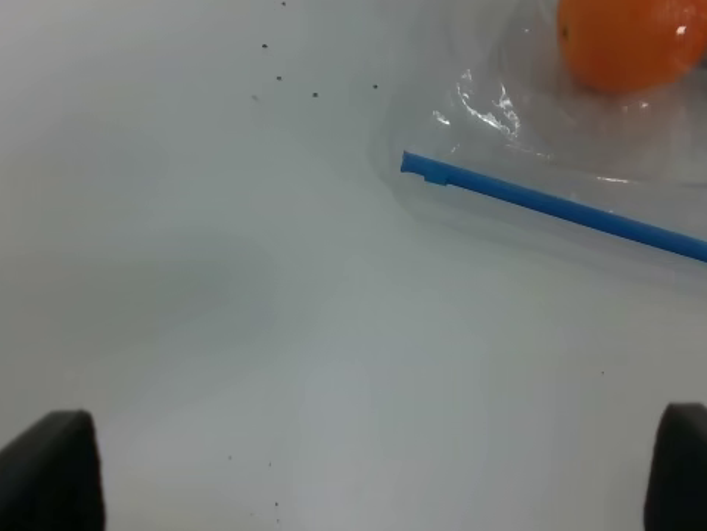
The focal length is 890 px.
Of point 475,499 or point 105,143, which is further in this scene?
point 105,143

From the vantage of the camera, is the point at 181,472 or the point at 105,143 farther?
the point at 105,143

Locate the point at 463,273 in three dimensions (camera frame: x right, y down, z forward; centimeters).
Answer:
(5.0, 0.4, 41.1)

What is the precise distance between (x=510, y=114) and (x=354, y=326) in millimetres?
146

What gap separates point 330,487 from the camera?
1.182ft

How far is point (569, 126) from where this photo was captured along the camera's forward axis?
456 mm

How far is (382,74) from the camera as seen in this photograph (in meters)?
0.478

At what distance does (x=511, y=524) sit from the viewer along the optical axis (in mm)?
351

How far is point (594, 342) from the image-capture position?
391 millimetres

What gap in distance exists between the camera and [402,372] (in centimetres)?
38.6

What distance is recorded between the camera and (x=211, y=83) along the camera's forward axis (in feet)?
1.570

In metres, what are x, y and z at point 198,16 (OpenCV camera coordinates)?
(-0.088, -0.141, 0.506)

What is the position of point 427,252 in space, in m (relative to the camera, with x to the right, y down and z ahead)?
(0.035, -0.006, 0.417)

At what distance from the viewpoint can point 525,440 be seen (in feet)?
1.209

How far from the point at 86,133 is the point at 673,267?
0.296 meters

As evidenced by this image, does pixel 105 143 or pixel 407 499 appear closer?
pixel 407 499

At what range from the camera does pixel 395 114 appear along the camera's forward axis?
0.464 m

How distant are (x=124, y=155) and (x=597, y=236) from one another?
9.30 inches

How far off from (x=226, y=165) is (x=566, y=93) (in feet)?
0.591

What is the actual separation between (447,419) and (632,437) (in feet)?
0.244

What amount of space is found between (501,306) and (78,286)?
193 mm
